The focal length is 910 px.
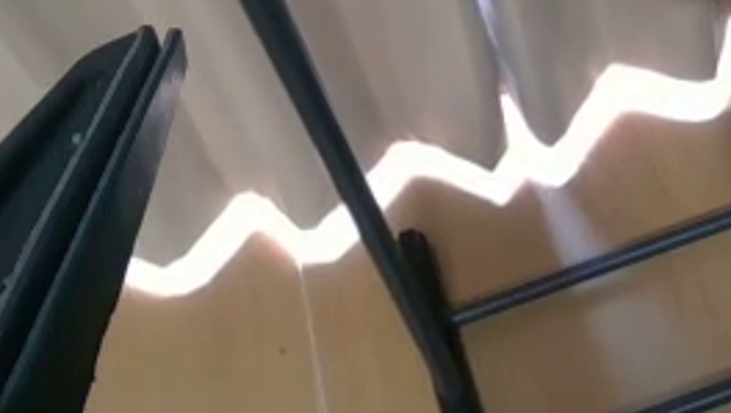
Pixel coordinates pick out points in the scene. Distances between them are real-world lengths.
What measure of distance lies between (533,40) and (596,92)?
0.546ft

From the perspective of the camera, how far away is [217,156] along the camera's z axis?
870 millimetres

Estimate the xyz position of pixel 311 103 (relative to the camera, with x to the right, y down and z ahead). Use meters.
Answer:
(-0.022, -0.045, 0.386)

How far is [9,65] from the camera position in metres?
0.697

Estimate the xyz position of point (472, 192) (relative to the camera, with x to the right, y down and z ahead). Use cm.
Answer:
(11.3, -1.6, 93.1)

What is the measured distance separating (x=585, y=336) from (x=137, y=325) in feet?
1.555

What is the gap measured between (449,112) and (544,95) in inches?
3.59

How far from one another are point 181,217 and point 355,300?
19.9 cm

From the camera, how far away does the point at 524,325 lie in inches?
33.47

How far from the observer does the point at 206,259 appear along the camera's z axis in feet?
3.264

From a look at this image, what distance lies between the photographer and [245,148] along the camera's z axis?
860 millimetres

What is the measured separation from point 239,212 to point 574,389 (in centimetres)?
39.6

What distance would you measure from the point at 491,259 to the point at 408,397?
6.05 inches

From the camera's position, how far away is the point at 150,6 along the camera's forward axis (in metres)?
0.679

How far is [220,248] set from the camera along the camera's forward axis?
99.5 centimetres

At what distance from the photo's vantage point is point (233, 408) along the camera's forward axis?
91.1cm

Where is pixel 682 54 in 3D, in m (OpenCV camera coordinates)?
(0.326, -0.155, 0.883)

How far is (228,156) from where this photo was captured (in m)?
0.872
